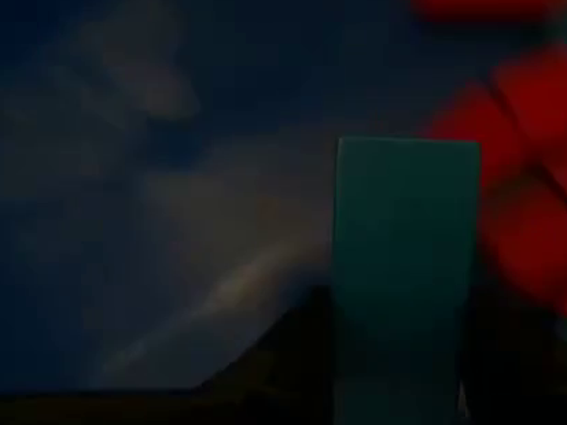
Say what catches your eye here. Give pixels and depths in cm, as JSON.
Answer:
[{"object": "blue block", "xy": [407, 266], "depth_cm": 9.0}]

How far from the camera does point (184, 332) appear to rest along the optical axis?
20.7 centimetres

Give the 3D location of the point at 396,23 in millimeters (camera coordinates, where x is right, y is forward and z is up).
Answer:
(51, 198, 85)

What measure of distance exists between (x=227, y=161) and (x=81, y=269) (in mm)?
85

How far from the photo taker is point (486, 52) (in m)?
0.188

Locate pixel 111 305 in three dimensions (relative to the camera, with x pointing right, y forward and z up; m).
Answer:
(-0.078, 0.216, -0.043)

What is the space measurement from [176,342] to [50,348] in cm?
6.1

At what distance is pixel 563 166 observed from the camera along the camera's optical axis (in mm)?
153

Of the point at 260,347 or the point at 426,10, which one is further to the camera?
the point at 426,10

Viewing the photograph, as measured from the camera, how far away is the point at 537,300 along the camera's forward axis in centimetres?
15.0

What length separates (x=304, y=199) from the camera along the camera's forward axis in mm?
201

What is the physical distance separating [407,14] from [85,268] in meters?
0.188

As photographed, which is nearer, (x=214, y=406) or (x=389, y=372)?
(x=214, y=406)

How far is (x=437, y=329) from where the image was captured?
0.296 feet

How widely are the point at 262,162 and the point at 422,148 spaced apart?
0.411ft

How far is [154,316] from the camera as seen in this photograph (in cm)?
21.1

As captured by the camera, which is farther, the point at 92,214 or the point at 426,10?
the point at 92,214

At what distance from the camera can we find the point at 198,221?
0.211 m
